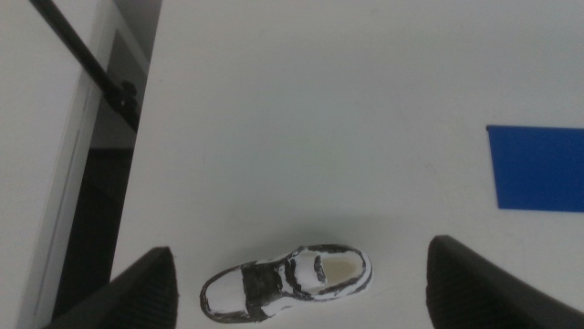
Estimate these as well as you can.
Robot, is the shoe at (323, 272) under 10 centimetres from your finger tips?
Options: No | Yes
No
